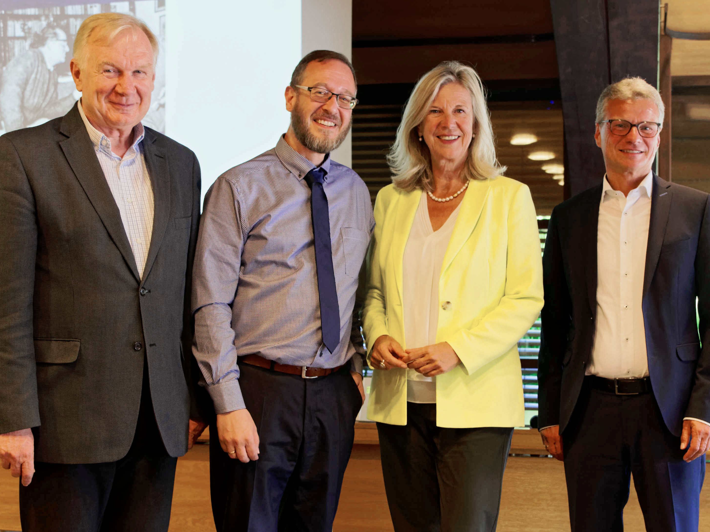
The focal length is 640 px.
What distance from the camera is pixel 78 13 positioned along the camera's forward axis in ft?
11.0

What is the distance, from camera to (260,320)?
75.5 inches

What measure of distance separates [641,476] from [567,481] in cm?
23

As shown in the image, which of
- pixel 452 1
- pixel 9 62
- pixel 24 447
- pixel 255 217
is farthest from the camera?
pixel 452 1

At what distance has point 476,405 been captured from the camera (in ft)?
6.42

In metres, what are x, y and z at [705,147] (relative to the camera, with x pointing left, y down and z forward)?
(-1.99, -0.67, 3.66)

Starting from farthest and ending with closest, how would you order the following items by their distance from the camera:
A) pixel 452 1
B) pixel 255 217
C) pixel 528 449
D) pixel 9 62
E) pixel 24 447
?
1. pixel 452 1
2. pixel 9 62
3. pixel 528 449
4. pixel 255 217
5. pixel 24 447

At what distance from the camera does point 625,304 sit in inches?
81.6

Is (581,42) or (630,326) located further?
(581,42)

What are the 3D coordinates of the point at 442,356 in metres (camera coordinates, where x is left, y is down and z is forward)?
(-0.26, 0.27, 1.90)

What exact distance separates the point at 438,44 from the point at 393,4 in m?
0.41

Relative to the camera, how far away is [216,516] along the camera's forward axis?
190 cm

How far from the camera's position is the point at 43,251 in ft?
5.43

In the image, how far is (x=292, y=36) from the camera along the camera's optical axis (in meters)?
3.30

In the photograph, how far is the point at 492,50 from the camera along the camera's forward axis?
14.4ft

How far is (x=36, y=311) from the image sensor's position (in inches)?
65.2

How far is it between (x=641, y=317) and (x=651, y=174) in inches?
20.1

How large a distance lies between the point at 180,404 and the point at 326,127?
37.8 inches

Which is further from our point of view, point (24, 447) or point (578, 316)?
point (578, 316)

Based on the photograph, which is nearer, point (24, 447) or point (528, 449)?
point (24, 447)

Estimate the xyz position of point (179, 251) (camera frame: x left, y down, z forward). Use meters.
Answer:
(0.50, -0.04, 1.83)

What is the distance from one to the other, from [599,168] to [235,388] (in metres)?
2.59

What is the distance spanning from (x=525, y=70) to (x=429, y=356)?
306cm
